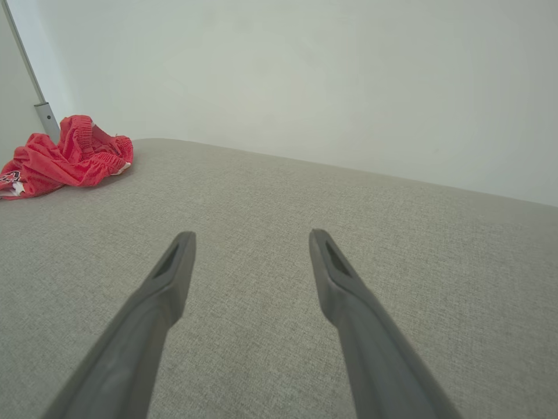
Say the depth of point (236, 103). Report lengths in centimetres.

65.4 centimetres

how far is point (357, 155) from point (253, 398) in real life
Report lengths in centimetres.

49.9 centimetres

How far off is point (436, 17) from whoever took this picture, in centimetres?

43.4 centimetres

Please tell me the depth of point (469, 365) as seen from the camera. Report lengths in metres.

0.155 metres

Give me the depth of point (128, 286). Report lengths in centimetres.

21.8 centimetres

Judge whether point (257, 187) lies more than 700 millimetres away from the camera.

No

